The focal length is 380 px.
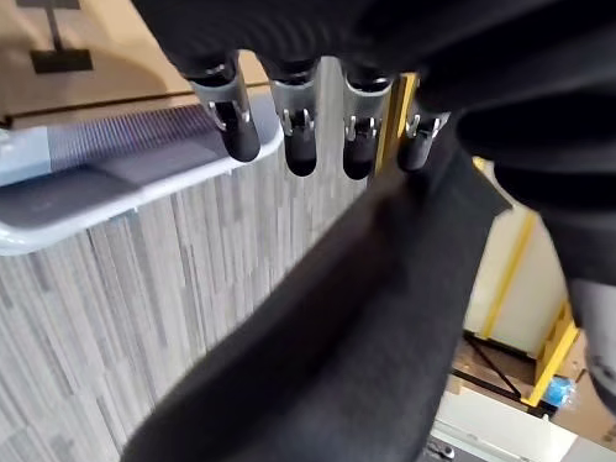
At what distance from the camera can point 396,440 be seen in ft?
0.370

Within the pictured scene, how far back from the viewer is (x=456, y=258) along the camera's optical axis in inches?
6.16

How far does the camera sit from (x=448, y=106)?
7.5cm

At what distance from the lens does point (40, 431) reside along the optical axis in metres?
0.985

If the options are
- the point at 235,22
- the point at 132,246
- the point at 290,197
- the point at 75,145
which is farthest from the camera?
the point at 290,197

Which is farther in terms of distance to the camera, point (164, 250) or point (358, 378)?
point (164, 250)

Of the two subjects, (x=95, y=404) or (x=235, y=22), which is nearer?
(x=235, y=22)

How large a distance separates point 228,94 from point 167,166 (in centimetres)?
40.2

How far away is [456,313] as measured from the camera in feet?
0.467

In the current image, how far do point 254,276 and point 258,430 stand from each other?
1.473 m

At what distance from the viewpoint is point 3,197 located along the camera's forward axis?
14.28 inches

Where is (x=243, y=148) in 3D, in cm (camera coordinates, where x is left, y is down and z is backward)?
(2.4, -3.1, -15.4)

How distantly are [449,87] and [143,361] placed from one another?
1.313 m

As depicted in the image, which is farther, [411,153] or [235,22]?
[411,153]

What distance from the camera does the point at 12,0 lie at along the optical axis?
280mm

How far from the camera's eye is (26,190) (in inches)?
15.23

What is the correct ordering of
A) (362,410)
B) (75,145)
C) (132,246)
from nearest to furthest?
(362,410)
(75,145)
(132,246)

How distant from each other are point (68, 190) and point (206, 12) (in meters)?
0.394

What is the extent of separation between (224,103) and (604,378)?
0.177 meters

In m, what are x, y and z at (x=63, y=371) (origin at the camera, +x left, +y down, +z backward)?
(0.593, 0.346, -0.999)

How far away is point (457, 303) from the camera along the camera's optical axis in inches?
5.71

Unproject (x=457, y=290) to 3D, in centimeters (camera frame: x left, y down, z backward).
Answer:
(-6.0, 2.4, -14.8)
